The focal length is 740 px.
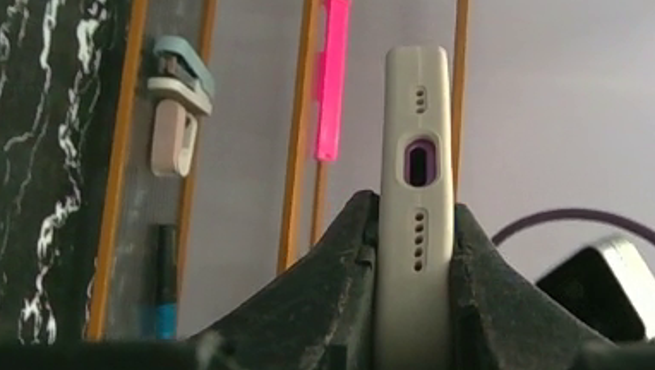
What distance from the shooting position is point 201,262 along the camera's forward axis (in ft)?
2.646

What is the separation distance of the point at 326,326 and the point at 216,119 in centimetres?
75.7

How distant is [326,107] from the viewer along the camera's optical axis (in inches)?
27.63

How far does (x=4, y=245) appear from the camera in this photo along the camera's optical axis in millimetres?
511

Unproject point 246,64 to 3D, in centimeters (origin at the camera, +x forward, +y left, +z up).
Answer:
(83.3, 8.7, 13.5)

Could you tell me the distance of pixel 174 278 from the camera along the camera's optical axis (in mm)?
729

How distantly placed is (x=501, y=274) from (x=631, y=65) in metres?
0.771

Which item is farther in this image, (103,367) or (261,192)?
(261,192)

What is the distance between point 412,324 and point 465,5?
2.066 feet

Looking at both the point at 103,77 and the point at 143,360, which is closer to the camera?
the point at 143,360

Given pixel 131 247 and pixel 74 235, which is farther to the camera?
pixel 131 247

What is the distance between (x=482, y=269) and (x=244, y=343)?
3.7 centimetres

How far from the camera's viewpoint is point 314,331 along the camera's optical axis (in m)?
0.084

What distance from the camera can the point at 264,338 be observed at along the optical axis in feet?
0.268

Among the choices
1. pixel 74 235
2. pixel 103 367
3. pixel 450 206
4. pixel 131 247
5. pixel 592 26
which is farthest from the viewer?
pixel 592 26

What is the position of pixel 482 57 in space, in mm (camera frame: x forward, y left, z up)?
(818, -176, 144)

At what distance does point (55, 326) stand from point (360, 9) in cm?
45.6

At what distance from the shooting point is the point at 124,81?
2.004 ft

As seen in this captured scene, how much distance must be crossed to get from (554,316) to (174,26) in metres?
0.690

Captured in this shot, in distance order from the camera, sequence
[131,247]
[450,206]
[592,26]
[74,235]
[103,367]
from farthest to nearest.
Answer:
[592,26]
[131,247]
[74,235]
[450,206]
[103,367]

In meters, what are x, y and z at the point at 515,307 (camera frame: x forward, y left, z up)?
(0.089, -0.023, -0.015)

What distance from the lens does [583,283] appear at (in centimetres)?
28.3

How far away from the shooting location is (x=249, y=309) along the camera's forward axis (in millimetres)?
92
